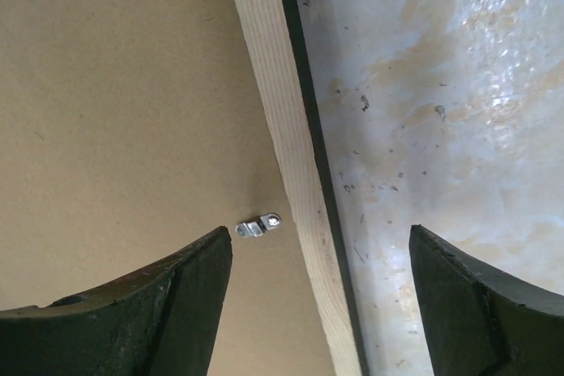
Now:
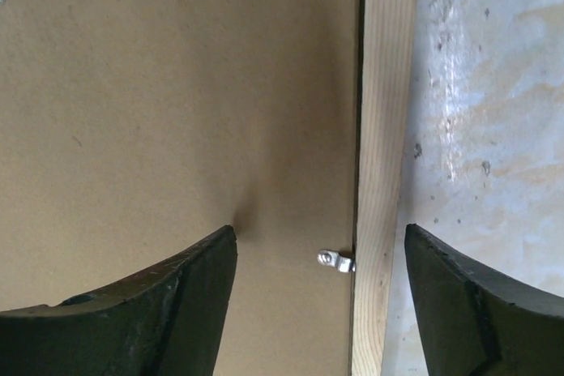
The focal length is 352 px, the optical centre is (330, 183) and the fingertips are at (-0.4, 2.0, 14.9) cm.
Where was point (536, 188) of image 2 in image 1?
[501, 128]
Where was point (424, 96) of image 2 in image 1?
[358, 44]
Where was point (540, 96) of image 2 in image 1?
[481, 24]
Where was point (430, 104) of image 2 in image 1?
[366, 51]
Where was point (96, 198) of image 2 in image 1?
[69, 184]
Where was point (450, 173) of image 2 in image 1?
[403, 122]
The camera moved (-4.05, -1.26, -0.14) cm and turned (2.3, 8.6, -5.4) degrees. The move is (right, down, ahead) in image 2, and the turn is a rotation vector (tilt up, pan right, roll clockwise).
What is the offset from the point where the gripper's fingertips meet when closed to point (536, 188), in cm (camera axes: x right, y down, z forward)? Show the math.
In image 1: (501, 128)
Lens distortion: small
Without the rotation = (501, 128) rotated by (-2.3, -8.6, 5.4) degrees = (443, 158)
Disparity in x = 443 - 536 = -93 px
Pixels from centre = 443 - 330 = 113 px
Depth = (focal length * move right - pixels from centre * move ahead) / disparity = (352 * (-4.05) - 113 * (-0.14)) / (-93) = (-1425.6 - (-15.82)) / (-93) = -1409.78 / (-93) = 15.2 cm
Right of the camera = (x - centre x) * depth / focal length = (536 - 330) * 15.2 / 352 = 8.9 cm
Down from the camera = (y - centre y) * depth / focal length = (188 - 183) * 15.2 / 352 = 0.2 cm
Offset = (right, down, depth) - fingertips = (8.9, 0.2, 15.2) - (-0.4, 2.0, 14.9) = (9.3, -1.8, 0.3) cm
Is that point where the fingertips would close? no
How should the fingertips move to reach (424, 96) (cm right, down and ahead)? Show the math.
In image 1: (358, 44)
Lens distortion: small
Without the rotation = (358, 44) rotated by (-2.3, -8.6, 5.4) degrees = (317, 61)
Disparity in x = 317 - 424 = -107 px
Pixels from centre = 317 - 330 = -13 px
Depth = (focal length * move right - pixels from centre * move ahead) / disparity = (352 * (-4.05) - (-13) * (-0.14)) / (-107) = (-1425.6 - 1.82) / (-107) = -1427.42 / (-107) = 13.3 cm
Right of the camera = (x - centre x) * depth / focal length = (424 - 330) * 13.3 / 352 = 3.6 cm
Down from the camera = (y - centre y) * depth / focal length = (96 - 183) * 13.3 / 352 = -3.3 cm
Offset = (right, down, depth) - fingertips = (3.6, -3.3, 13.3) - (-0.4, 2.0, 14.9) = (4.0, -5.3, -1.6) cm
Is that point where the fingertips would close? no
